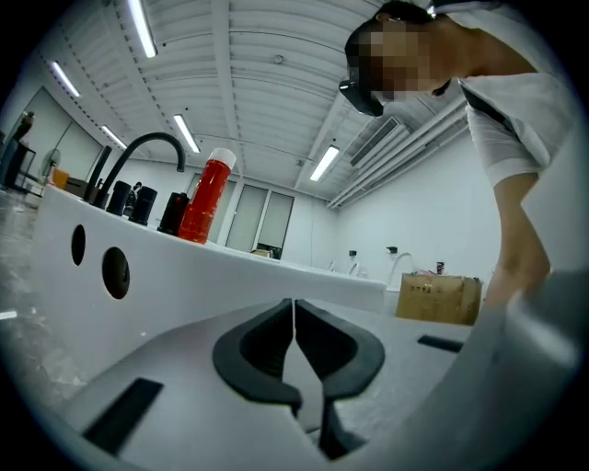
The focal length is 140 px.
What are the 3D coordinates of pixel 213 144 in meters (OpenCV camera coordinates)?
(-2.028, -2.285, 2.976)

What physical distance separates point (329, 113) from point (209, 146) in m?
3.147

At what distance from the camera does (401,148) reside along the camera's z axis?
5.553ft

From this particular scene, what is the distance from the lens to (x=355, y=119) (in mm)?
1806

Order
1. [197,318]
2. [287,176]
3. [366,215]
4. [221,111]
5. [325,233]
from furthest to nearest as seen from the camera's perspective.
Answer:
[325,233], [287,176], [366,215], [221,111], [197,318]

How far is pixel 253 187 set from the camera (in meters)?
4.329

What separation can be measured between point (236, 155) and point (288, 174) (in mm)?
1526

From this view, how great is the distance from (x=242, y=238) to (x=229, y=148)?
2.531 m

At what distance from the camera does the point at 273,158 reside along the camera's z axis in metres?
3.293

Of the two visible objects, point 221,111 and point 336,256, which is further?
point 336,256

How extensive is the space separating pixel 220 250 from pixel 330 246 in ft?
14.298

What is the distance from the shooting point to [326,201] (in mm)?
4609

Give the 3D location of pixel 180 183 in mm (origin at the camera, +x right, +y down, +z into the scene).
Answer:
(-3639, -1618, 3697)

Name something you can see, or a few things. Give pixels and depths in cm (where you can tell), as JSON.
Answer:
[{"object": "cardboard box", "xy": [439, 299]}, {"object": "black tap", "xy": [122, 158]}, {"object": "red bottle", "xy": [204, 199], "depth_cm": 24.9}]

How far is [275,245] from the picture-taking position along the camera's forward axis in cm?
415.2

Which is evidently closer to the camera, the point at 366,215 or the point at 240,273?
the point at 240,273

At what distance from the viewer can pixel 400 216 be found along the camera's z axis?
6.965 feet

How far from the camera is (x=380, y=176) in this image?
8.603 ft
